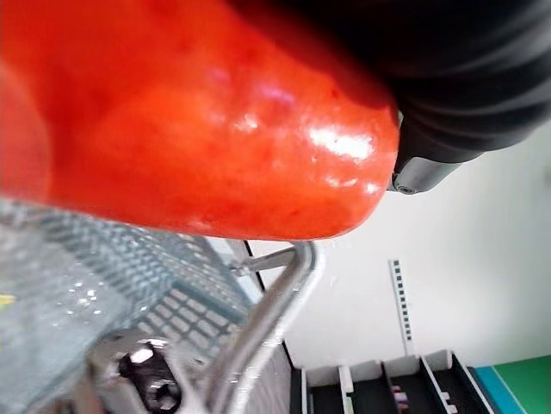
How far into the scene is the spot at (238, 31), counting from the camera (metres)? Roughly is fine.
0.05 m
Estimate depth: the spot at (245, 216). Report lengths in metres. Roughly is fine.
0.07 m
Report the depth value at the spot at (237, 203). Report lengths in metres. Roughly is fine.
0.07 m
